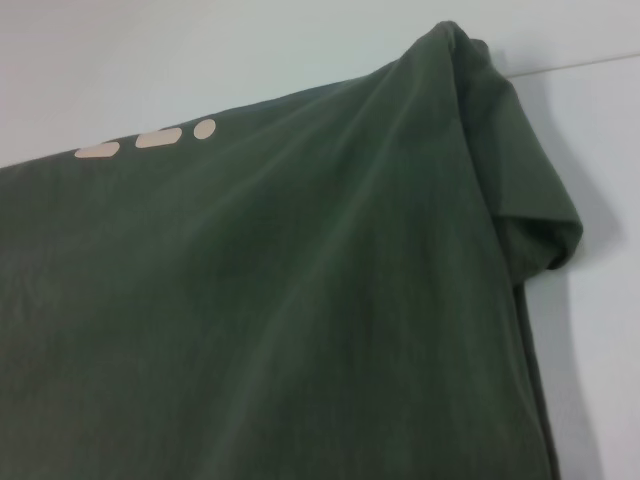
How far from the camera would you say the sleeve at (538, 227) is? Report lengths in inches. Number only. 9.1
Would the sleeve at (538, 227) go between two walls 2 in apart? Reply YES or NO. YES
